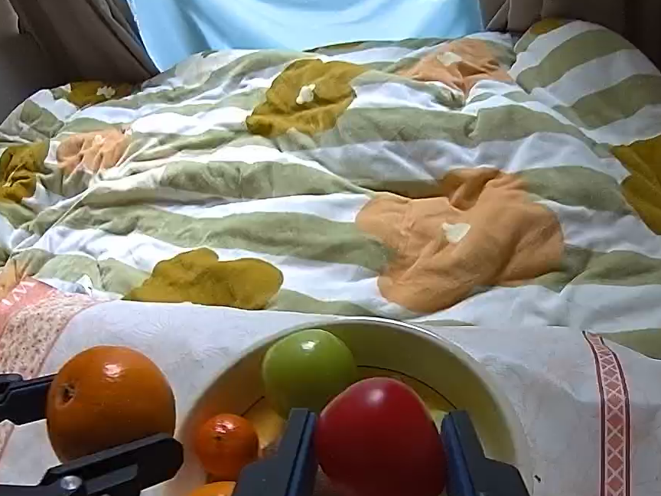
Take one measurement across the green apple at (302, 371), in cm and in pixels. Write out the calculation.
Actual size ≈ 5.2 cm
Opposite edges: (268, 399), (341, 340)
Size in pixels = sqrt((341 - 268)^2 + (399 - 340)^2) = 94 px
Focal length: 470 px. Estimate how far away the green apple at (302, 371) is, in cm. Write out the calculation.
Distance = focal length * actual size / size in pixels = 470 * 5.2 / 94 = 26.0 cm
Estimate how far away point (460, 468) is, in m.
0.095
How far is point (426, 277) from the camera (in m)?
0.570
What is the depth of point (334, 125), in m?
0.763
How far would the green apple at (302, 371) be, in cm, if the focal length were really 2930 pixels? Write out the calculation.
Distance = focal length * actual size / size in pixels = 2930 * 5.2 / 94 = 162.1 cm
